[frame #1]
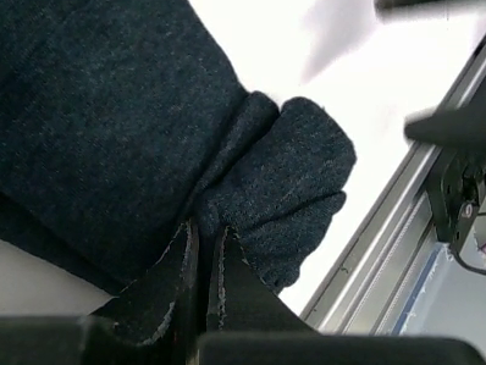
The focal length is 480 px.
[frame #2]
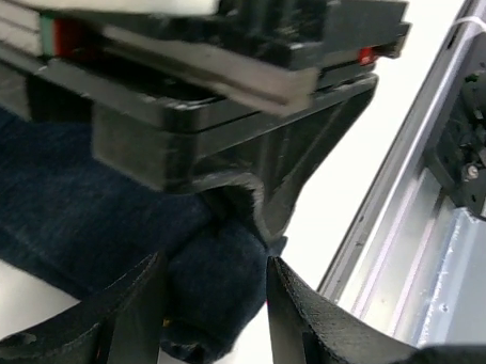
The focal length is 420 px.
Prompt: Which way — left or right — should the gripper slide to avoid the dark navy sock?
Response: right

